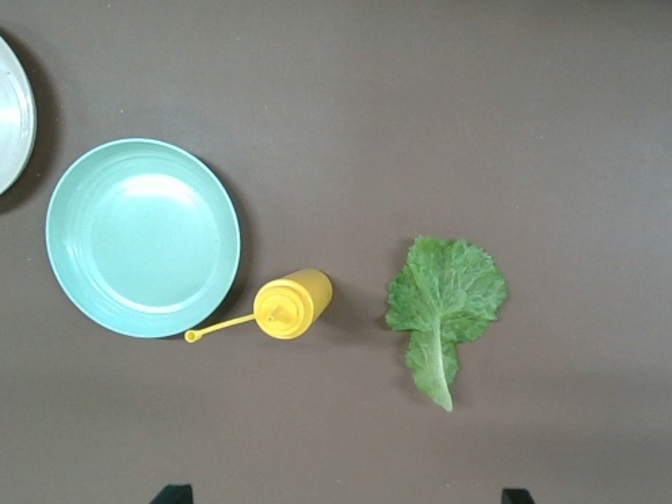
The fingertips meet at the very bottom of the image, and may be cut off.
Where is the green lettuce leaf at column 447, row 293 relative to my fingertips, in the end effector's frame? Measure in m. The gripper should go 0.075 m right, 0.034 m up and 0.368 m forward.
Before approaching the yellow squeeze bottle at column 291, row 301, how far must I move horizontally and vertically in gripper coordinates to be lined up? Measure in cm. You'd move 5.9 cm left and 3.9 cm up.
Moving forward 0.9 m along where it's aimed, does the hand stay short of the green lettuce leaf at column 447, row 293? Nope
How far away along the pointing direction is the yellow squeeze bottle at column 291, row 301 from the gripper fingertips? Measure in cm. 24.1 cm.
